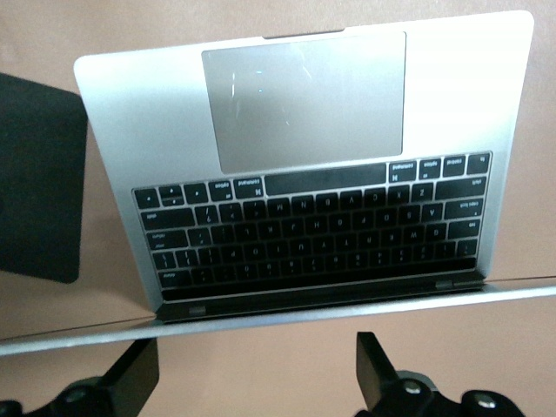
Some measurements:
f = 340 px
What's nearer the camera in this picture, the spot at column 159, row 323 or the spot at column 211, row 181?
The spot at column 211, row 181.
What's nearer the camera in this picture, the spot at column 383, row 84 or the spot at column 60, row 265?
The spot at column 383, row 84.
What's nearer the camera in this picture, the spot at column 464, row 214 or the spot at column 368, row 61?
The spot at column 368, row 61.
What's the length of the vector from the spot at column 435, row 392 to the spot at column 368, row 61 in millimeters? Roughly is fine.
About 198 millimeters.
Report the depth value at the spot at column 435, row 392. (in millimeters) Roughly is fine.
About 104 millimeters.
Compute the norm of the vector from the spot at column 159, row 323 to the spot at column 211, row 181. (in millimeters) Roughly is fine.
About 141 millimeters.
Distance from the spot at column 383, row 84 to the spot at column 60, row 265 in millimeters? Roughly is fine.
About 296 millimeters.
